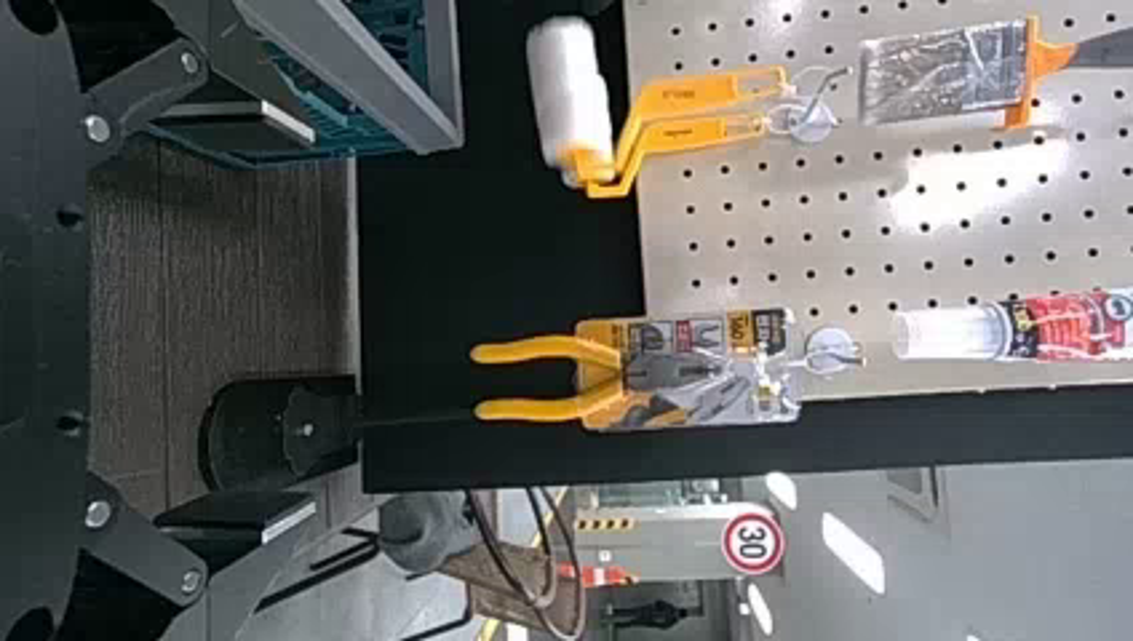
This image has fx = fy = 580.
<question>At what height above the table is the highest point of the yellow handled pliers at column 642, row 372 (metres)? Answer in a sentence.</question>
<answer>Measured up from the table, the highest point of the yellow handled pliers at column 642, row 372 is at 0.300m.</answer>
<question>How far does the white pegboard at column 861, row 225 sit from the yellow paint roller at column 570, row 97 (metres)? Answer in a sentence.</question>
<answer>The 3D distance between the yellow paint roller at column 570, row 97 and the white pegboard at column 861, row 225 comes to 0.246m.</answer>
